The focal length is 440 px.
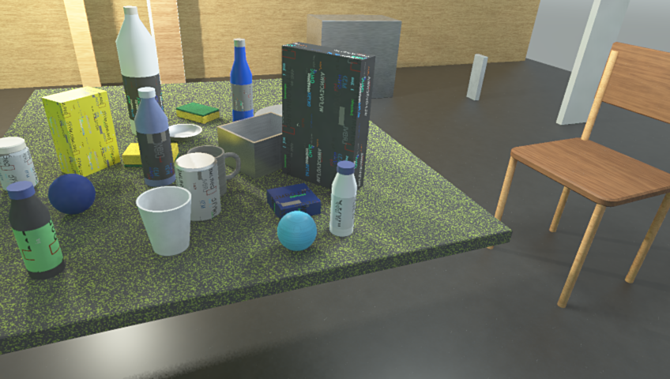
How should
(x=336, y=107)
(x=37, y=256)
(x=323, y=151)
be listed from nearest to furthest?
(x=37, y=256) → (x=336, y=107) → (x=323, y=151)

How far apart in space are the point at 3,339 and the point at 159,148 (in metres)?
0.429

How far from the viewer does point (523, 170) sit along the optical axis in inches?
103.42

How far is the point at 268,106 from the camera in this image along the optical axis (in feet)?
4.649

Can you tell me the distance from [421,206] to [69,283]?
2.078 ft

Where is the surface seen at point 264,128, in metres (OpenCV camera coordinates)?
(-0.179, -0.155, 1.105)

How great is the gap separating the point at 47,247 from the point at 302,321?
3.121 ft

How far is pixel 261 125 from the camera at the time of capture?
109.4 cm

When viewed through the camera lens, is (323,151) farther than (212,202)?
Yes

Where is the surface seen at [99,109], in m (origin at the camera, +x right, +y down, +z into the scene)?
(-0.498, -0.170, 0.923)

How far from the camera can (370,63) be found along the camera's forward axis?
82.2cm

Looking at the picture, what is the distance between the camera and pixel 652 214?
2.233 m

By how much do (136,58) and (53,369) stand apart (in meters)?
0.916

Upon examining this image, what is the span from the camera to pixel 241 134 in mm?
1055

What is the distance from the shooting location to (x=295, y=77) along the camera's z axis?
2.876ft

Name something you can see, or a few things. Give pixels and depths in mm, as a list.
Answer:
- sponge (197, 112): 1248 mm
- bottle (137, 61): 1056 mm
- ball (71, 193): 763 mm
- jar (16, 162): 833 mm

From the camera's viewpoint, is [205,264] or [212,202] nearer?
[205,264]

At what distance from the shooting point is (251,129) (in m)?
1.075
